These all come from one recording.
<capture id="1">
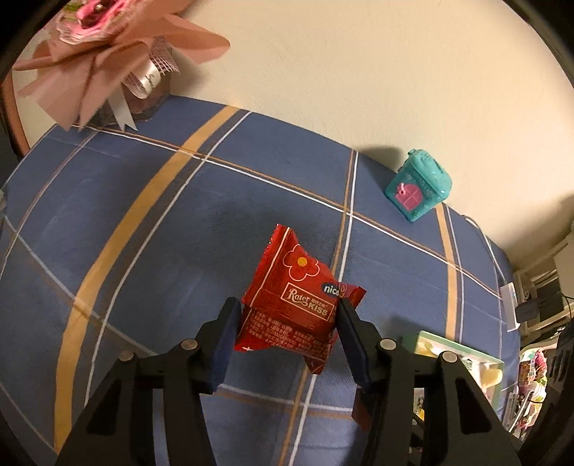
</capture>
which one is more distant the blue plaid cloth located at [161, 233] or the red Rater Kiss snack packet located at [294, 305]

blue plaid cloth

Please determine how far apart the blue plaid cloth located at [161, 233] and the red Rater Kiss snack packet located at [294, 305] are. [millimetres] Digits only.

166

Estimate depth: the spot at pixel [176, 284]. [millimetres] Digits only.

184

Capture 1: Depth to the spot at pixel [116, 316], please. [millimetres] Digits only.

152

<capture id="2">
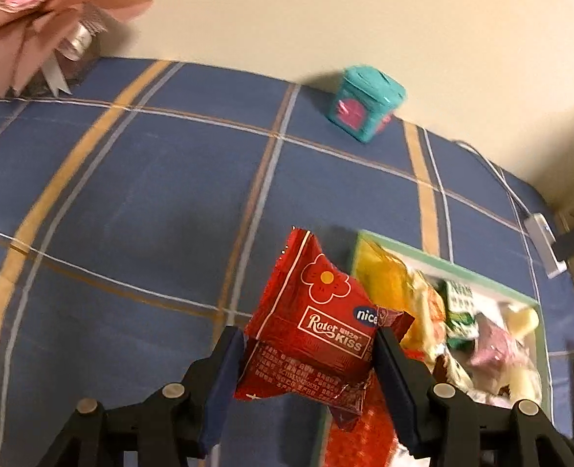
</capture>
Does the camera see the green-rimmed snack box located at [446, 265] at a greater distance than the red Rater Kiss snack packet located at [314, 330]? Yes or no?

yes

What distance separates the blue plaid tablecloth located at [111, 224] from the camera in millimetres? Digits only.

256

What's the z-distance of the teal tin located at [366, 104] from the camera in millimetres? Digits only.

361

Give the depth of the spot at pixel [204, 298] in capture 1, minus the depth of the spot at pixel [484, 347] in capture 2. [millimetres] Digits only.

-55

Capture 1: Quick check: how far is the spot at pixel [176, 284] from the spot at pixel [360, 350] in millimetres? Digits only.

169

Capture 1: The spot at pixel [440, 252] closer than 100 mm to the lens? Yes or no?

no

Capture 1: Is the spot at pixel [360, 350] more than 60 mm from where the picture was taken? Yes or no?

yes

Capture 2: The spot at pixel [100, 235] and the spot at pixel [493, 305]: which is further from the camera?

spot at pixel [493, 305]

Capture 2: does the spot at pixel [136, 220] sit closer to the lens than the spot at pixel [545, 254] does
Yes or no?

yes

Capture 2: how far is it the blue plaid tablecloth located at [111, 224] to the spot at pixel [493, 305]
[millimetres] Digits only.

447

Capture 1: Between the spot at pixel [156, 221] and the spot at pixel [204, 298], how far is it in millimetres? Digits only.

99

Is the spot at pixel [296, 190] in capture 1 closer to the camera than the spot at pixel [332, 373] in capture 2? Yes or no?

no

